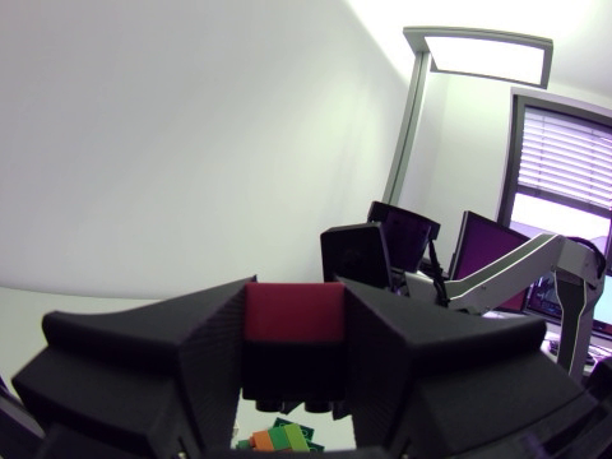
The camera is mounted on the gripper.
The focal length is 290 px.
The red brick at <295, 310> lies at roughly 9.0 cm from the camera.
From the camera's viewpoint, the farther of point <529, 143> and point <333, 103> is point <529, 143>.
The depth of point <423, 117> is 182.9 cm.
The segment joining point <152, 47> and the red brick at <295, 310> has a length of 69.4 cm.
